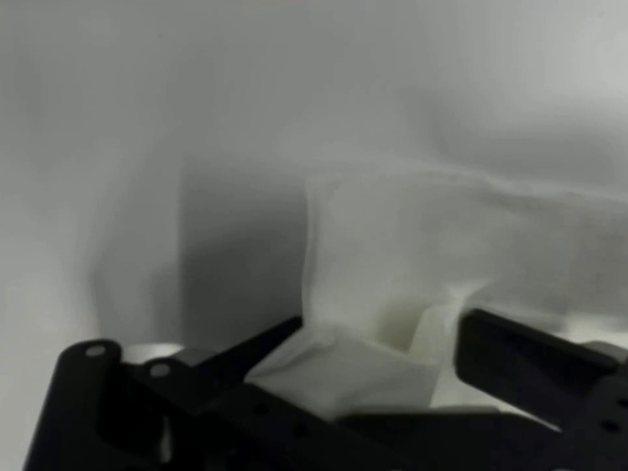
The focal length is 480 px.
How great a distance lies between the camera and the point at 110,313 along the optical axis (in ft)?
0.429

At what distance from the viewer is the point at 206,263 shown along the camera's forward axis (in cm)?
13.0

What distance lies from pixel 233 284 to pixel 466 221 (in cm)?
6.6

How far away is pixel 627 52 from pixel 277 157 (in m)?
0.091

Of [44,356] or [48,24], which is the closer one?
[48,24]

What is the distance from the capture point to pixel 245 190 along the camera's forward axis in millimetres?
124

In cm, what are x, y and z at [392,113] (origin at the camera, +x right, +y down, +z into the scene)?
(1.9, -3.1, 12.2)

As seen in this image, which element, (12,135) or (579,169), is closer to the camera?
(12,135)

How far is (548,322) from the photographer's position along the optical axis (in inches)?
5.73

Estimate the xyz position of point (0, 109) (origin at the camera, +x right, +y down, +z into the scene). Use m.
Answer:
(-0.073, -0.030, 0.109)

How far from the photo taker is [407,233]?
131mm

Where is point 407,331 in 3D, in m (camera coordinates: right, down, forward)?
(0.026, 0.028, 0.139)

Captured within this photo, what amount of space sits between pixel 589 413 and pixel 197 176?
0.097m

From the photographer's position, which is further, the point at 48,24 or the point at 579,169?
the point at 579,169

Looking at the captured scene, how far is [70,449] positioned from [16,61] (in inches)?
3.34

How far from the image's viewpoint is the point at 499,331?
0.136m

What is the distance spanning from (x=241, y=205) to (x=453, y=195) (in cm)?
5.6

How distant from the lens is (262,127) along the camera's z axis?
0.389 feet

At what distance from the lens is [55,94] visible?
10.9 centimetres

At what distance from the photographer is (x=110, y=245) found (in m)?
0.124

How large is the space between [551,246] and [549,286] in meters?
0.012
